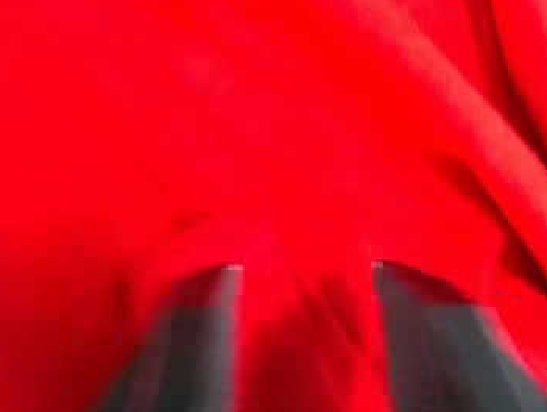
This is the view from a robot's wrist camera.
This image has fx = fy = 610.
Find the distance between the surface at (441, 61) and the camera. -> The camera is 12.0 cm from the surface at (441, 61).
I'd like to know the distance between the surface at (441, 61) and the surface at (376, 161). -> They're about 2.3 cm apart.
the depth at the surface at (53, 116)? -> Looks like 11.0 cm.
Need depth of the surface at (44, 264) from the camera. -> Looks like 10.1 cm.
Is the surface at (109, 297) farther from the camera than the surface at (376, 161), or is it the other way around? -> The surface at (376, 161), it's more distant.
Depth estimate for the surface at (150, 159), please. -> I'd say 11.2 cm.
